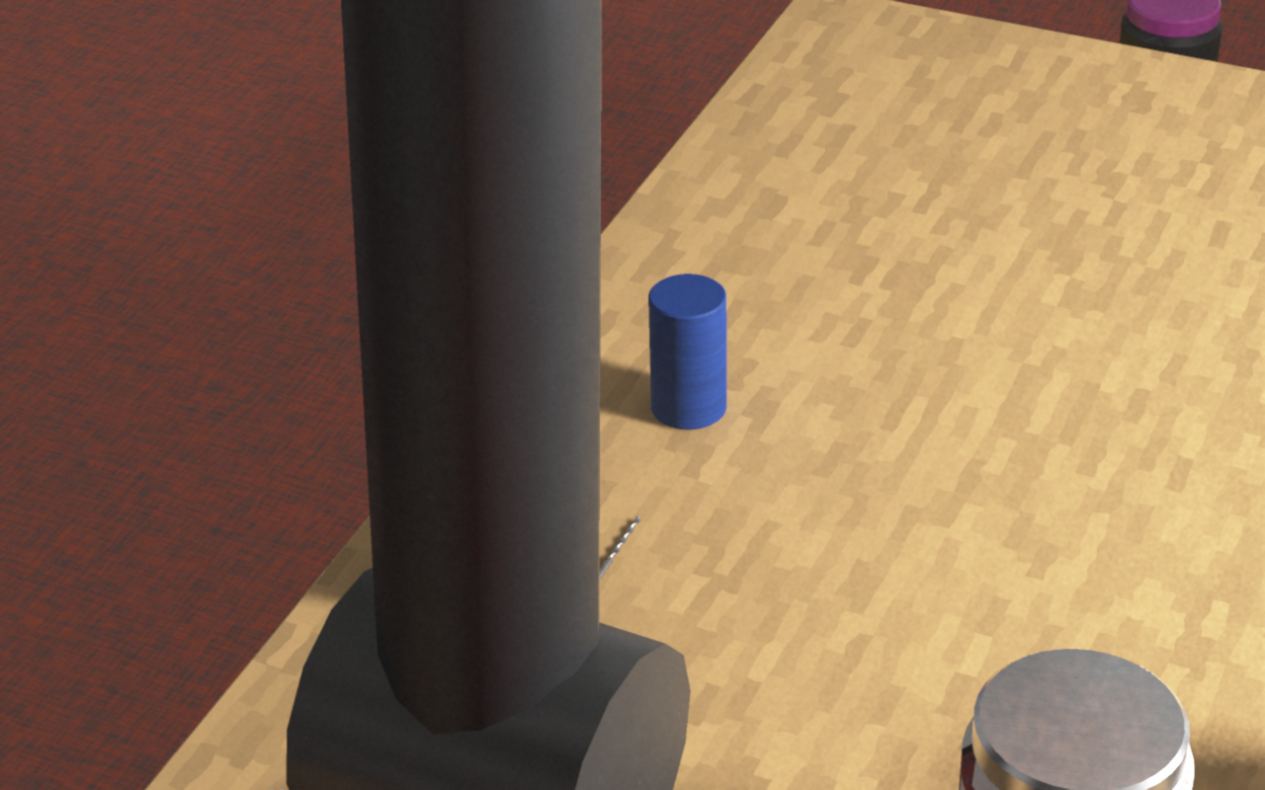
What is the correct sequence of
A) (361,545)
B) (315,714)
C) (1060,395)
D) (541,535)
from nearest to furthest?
(541,535), (315,714), (361,545), (1060,395)

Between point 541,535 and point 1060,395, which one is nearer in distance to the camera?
point 541,535

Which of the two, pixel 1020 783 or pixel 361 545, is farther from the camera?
pixel 361 545

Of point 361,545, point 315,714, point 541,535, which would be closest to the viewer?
point 541,535

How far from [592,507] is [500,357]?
83 mm

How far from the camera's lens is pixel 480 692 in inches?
34.60

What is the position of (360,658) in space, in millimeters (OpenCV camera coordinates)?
(-95, 92, 911)

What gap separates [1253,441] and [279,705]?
1.550 feet

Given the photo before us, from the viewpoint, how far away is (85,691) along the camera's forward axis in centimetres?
245.0

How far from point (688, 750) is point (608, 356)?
0.278 meters

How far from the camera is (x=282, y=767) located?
41.96 inches

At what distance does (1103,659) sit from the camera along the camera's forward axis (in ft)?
3.149

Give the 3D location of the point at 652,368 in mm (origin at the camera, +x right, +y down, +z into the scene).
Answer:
(10, -12, 1231)

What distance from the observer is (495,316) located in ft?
2.621

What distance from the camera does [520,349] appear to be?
0.807 metres

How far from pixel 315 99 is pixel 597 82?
2580mm

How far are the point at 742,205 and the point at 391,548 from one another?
57.2cm

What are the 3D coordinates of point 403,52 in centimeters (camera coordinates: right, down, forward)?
(-6.6, -9.9, 75.3)

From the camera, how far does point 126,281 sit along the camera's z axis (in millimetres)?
2997

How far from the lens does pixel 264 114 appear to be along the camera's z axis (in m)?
3.292

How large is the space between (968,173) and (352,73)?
2.270 ft

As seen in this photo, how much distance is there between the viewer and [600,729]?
881mm

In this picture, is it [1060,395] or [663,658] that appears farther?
[1060,395]
